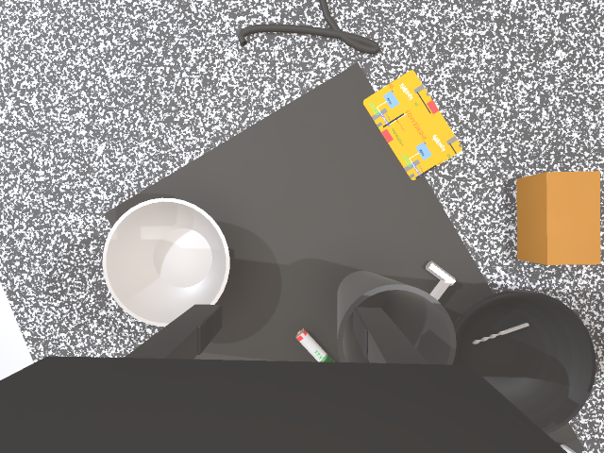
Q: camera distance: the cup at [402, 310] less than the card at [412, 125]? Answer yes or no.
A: yes
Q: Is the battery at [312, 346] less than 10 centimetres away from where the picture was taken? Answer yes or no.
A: no
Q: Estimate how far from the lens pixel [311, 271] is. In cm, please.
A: Looks like 27.2 centimetres.
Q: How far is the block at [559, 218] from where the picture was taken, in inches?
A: Its depth is about 9.2 inches.
